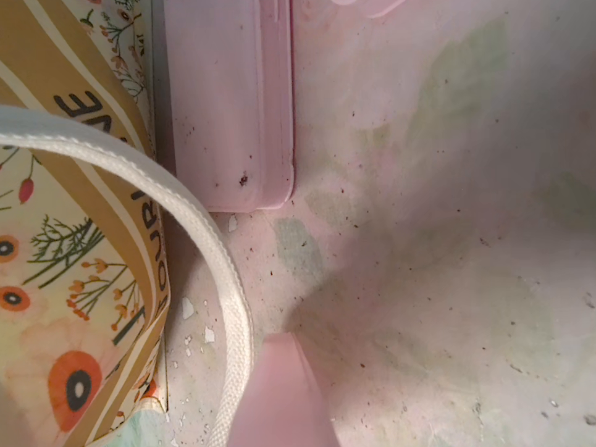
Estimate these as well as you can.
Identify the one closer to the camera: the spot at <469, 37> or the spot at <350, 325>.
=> Looks like the spot at <469, 37>.
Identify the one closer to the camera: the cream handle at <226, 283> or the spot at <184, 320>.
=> Looks like the cream handle at <226, 283>.
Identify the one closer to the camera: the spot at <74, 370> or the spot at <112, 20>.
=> Looks like the spot at <74, 370>.
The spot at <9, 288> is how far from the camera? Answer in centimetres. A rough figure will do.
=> That's 18 centimeters.
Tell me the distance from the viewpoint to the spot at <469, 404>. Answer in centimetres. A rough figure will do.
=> That's 18 centimeters.
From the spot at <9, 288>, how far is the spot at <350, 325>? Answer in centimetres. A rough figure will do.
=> roughly 17 centimeters
